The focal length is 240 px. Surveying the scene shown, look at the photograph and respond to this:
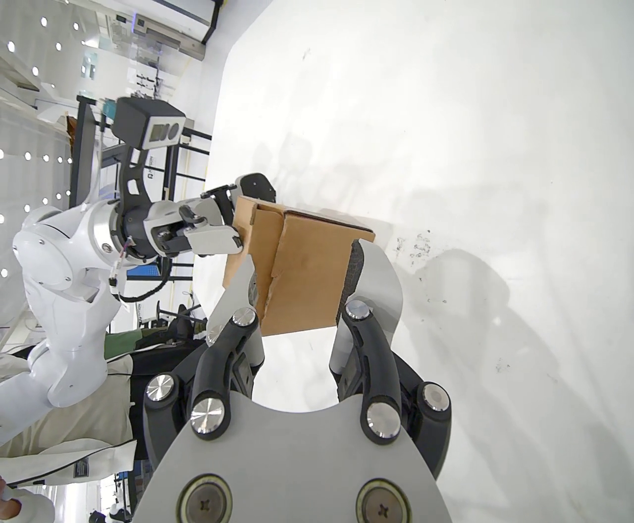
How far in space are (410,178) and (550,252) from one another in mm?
86

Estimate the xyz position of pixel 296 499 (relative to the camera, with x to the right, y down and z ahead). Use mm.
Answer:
(0, 49, 46)

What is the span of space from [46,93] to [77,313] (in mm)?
5739

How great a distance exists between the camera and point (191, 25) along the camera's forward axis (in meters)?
3.152

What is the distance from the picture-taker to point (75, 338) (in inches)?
12.81

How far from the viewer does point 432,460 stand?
0.183 feet

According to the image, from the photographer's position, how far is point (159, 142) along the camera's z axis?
0.221 metres

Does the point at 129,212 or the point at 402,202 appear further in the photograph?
the point at 129,212

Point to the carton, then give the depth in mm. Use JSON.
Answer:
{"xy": [307, 268], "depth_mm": 172}

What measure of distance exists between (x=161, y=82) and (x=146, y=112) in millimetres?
5088

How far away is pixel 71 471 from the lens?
618 millimetres

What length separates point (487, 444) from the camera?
4.29 inches

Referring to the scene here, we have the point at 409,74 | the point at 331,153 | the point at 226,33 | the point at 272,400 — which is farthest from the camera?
the point at 226,33

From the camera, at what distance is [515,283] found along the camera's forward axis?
106mm

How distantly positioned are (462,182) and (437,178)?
16 mm

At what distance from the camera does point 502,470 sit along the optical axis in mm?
102

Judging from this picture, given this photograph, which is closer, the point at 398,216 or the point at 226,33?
the point at 398,216

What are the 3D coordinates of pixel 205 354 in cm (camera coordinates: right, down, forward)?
(-2.9, 3.0, 7.5)
